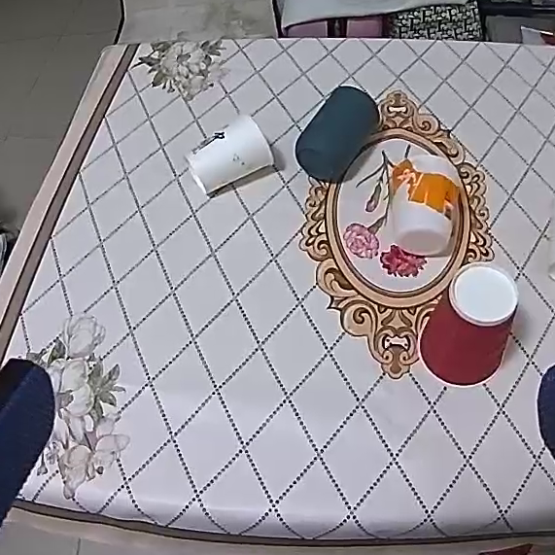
If rows were numbered upward starting from the bottom edge, which of the red cup @ (469, 327) or the orange-and-white cup @ (421, 200) would be in a higher-numbered row?
Answer:
The orange-and-white cup.
If I want to set a napkin beside the dark teal cup @ (335, 132) on the side away from the orange-and-white cup @ (421, 200), which side of the dark teal cup @ (335, 132) is that in the image, right or left?
Answer:
Left.
Suppose the image is rotated 180 degrees. Which of the orange-and-white cup @ (421, 200) or the red cup @ (469, 327) would end up nearer the top edge?
Answer:
The red cup.
Suppose the dark teal cup @ (335, 132) stays put and the orange-and-white cup @ (421, 200) gets nudged toward it. Seen from the camera, does the orange-and-white cup @ (421, 200) slide right or left?
Answer:
Left.
Someone facing the camera is told to glance toward the red cup @ (469, 327). With 12 o'clock straight ahead, should they glance nearer 9 o'clock or 3 o'clock?
Answer:
9 o'clock.
